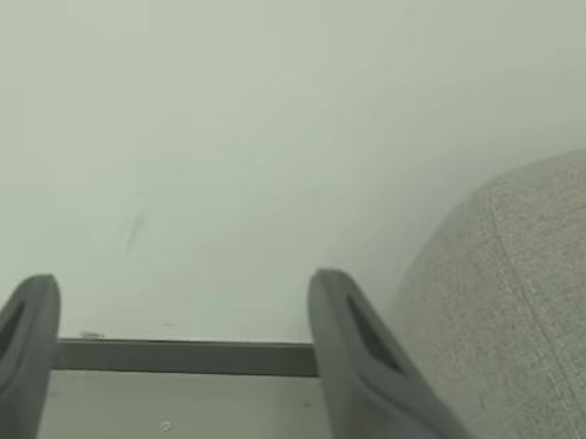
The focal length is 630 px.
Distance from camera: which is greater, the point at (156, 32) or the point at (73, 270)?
the point at (73, 270)

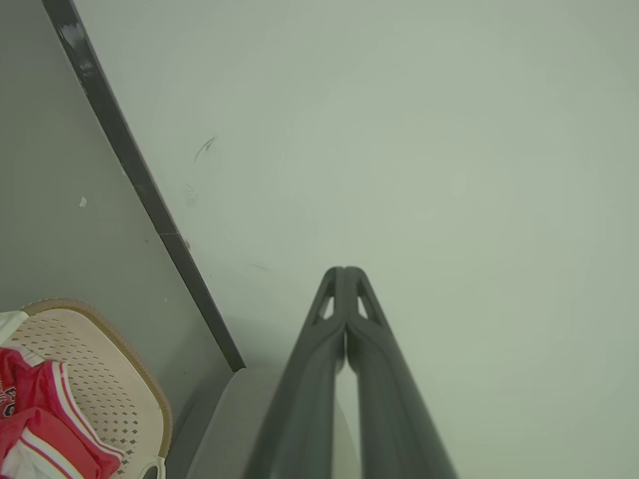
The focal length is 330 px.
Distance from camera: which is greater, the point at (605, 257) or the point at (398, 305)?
the point at (398, 305)

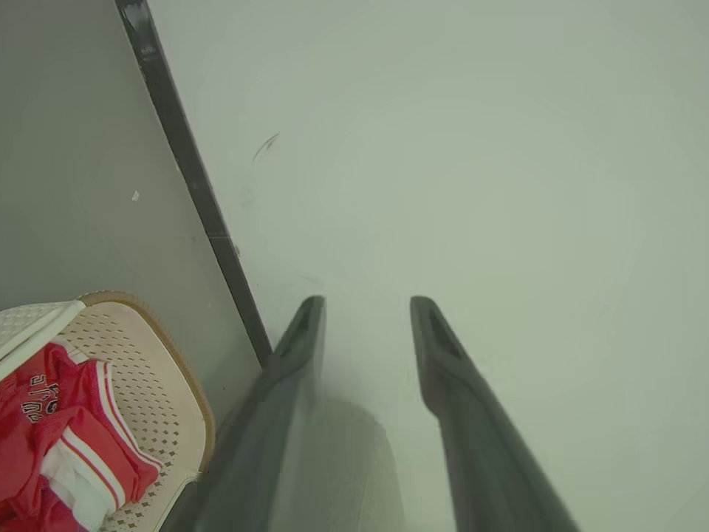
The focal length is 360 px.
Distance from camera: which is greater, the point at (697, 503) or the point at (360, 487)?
the point at (697, 503)

